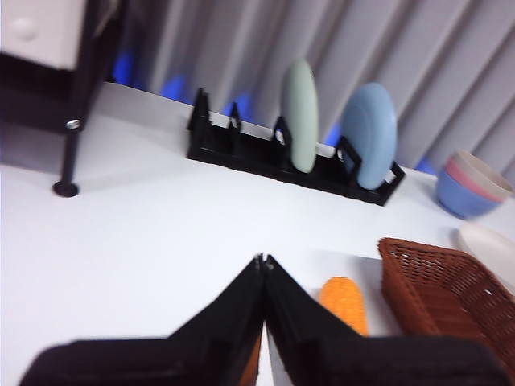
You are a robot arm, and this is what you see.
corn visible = Yes.
